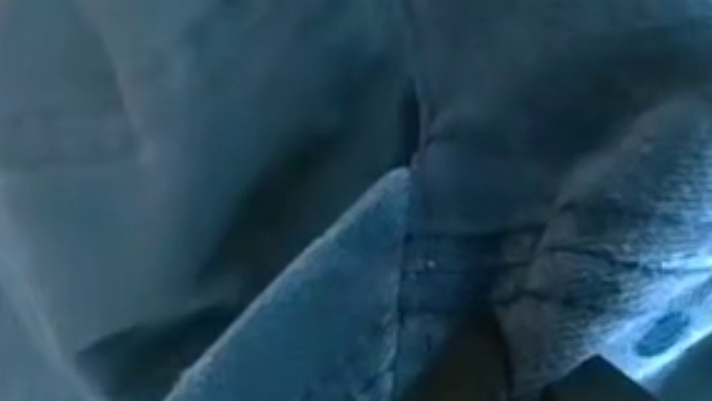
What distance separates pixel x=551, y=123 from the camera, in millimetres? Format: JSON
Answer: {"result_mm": 94}
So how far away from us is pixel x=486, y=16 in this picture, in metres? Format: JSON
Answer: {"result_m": 0.098}
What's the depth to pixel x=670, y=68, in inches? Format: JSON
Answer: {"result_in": 3.4}
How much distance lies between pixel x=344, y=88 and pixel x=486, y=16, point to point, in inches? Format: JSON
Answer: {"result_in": 2.0}
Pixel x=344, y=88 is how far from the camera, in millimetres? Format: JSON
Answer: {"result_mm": 145}
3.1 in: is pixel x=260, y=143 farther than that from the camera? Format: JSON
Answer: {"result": true}
